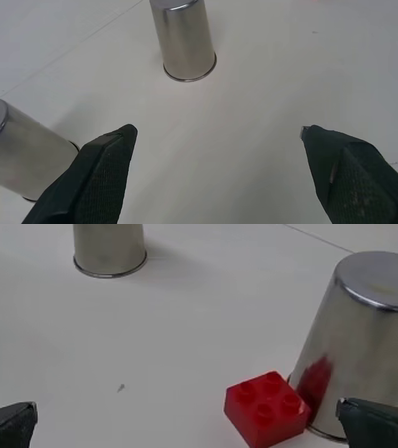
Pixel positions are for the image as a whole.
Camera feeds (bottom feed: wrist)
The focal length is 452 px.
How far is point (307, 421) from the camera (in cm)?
22.8
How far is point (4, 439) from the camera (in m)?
0.08
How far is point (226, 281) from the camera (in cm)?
32.7
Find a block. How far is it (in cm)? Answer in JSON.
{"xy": [266, 409], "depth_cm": 21.9}
